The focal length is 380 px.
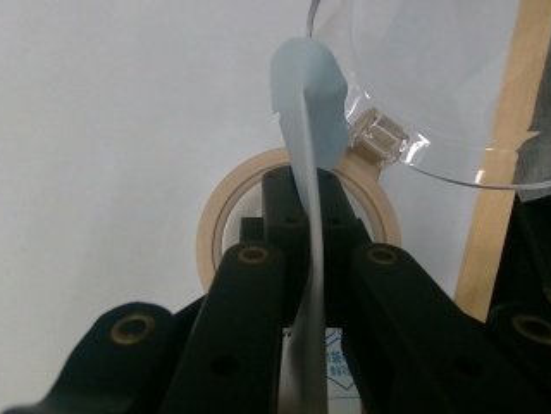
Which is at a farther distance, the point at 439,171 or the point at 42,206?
the point at 42,206

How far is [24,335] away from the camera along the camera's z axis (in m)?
0.226

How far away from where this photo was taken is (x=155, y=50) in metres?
0.238

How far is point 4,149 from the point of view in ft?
0.754

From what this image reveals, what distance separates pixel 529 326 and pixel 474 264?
0.669 ft

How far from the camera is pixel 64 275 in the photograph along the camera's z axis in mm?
229

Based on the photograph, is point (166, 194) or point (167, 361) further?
point (166, 194)

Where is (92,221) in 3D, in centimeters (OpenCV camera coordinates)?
(-11.4, 0.9, 23.1)

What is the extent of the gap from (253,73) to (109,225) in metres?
0.133

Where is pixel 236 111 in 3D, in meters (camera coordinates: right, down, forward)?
(-0.025, -0.061, 0.240)

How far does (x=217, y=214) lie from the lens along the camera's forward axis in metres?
0.143

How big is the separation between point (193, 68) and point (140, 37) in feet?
0.130

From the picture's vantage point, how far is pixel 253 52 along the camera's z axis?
0.795ft

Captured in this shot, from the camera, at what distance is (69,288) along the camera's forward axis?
22.9 cm

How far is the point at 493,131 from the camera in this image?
0.250m

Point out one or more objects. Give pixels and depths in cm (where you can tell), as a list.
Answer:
- tape roll (214, 226): 14.2 cm
- thin pale-blue packet (305, 104)
- lid (467, 95): 24.9 cm

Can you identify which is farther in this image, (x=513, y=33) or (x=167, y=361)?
(x=513, y=33)
